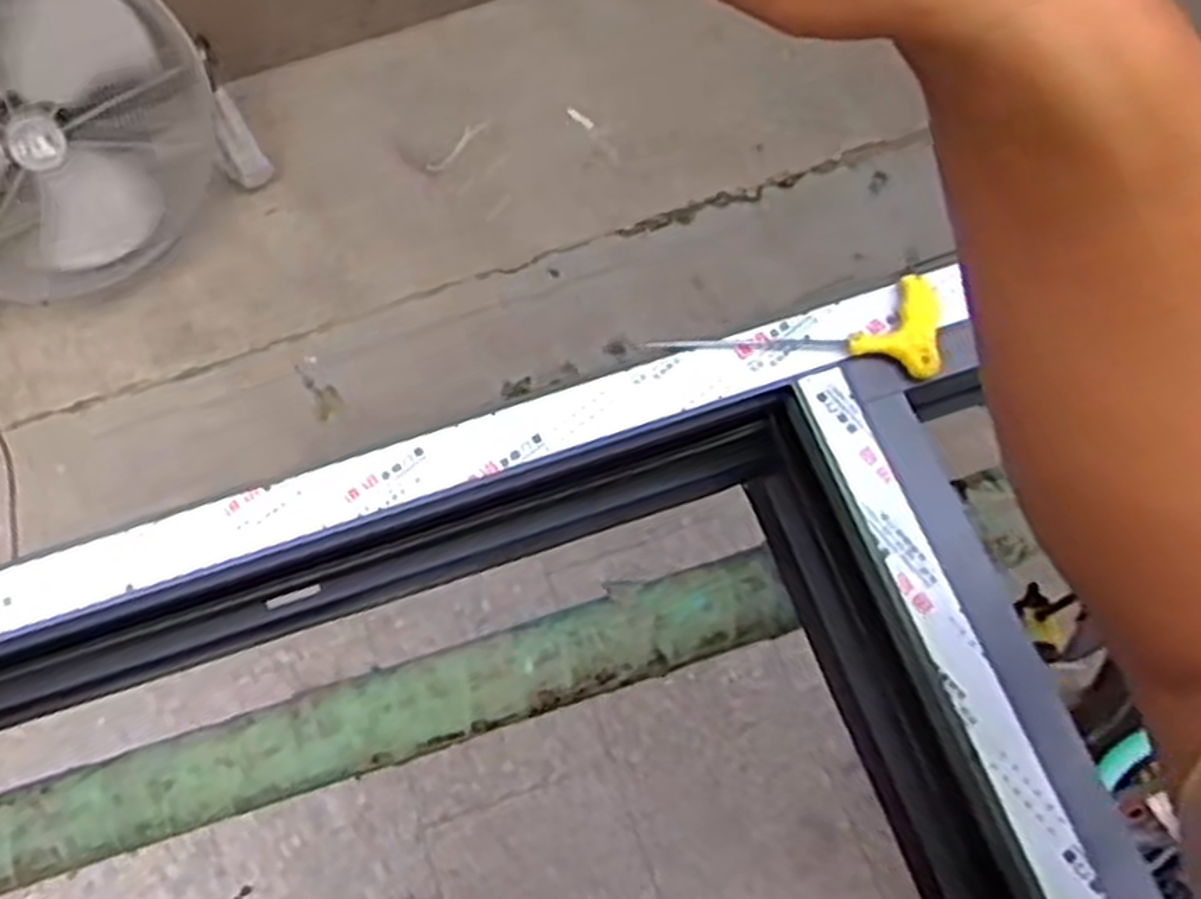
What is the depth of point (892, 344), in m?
0.54
